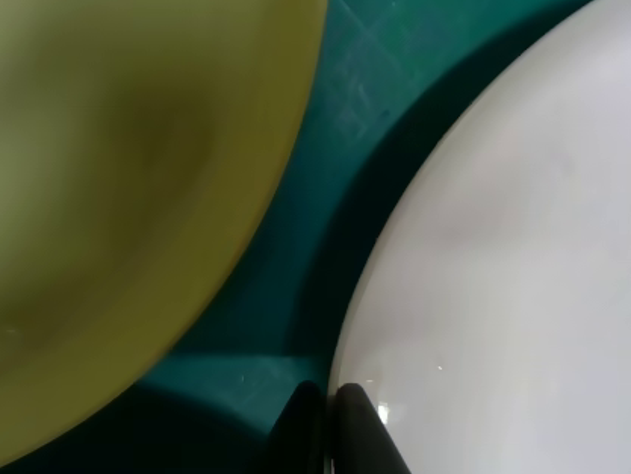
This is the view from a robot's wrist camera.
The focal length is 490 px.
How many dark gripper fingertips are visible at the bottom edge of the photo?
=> There are two dark gripper fingertips visible.
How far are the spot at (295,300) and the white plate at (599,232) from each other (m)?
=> 0.070
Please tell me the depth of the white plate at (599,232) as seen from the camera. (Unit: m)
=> 0.109
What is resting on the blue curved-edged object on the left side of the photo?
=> That object is yellow, not blue, and nothing is visibly resting on it.
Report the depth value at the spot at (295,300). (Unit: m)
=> 0.105
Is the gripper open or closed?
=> The gripper is nearly closed, with its fingertips close together at the rim of the object on the right.
